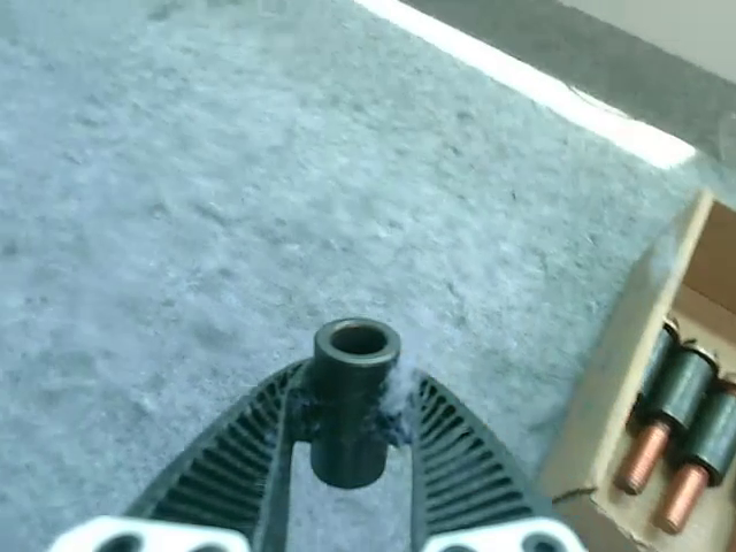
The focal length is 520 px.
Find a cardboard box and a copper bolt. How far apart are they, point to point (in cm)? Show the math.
Cardboard box: at (589, 449), depth ≈ 16.3 cm
Copper bolt: at (648, 449), depth ≈ 20.0 cm
Gap across the image ≈ 4.0 cm
Depth gap = 20.0 − 16.3 = 3.7 cm
Straight-line distance = √(gap across the image² + depth gap²) = √(4.0² + 3.7²) = 5.4 cm
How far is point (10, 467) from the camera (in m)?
0.171
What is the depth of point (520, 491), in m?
0.084
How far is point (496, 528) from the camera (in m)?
0.076
